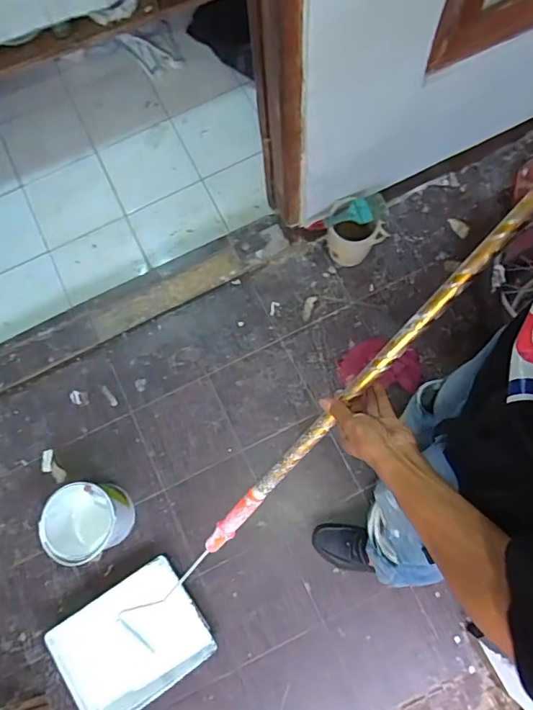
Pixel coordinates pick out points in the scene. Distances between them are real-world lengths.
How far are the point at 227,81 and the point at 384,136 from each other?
917mm

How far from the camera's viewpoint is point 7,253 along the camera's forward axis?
183.1 centimetres

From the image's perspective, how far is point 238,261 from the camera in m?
1.560

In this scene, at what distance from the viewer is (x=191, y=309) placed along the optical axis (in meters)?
1.547

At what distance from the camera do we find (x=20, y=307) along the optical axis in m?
1.706

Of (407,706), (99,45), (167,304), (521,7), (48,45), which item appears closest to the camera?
(521,7)

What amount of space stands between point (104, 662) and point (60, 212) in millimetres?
1444

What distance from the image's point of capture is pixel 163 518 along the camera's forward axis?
1382 millimetres

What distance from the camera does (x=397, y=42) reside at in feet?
3.217

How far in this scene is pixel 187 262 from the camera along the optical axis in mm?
1588

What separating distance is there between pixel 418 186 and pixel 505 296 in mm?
464

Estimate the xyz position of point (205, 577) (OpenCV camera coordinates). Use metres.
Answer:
(-0.165, 0.604, 1.328)

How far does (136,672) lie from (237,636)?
0.873 feet

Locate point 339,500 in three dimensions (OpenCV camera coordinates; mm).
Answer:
(205, 409, 1369)

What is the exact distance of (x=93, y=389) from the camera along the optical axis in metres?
1.504

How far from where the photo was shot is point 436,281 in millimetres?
1505

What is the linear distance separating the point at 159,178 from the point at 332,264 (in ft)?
2.440

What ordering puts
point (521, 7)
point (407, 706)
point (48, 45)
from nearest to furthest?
point (521, 7), point (407, 706), point (48, 45)

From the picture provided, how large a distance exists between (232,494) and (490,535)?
1.018m

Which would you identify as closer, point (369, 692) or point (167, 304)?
point (369, 692)

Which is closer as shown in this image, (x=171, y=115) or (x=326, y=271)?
(x=326, y=271)

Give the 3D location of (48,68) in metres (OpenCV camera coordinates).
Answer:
(-0.832, -1.097, 1.867)

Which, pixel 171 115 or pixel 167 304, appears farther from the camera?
pixel 171 115
